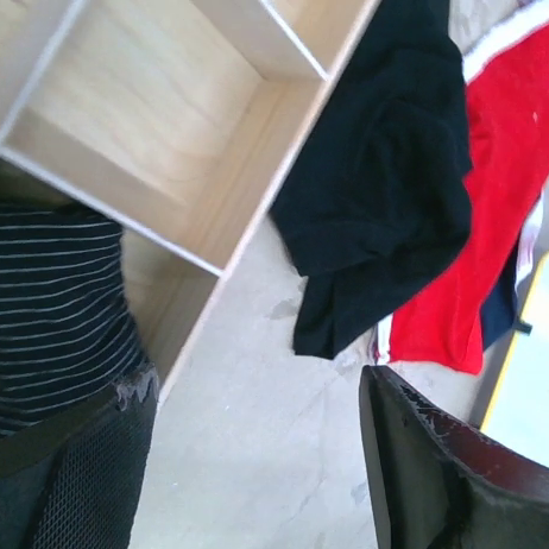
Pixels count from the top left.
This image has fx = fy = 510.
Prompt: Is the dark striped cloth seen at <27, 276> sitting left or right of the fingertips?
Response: left

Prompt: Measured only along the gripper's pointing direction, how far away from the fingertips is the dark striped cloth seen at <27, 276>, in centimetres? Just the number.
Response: 5

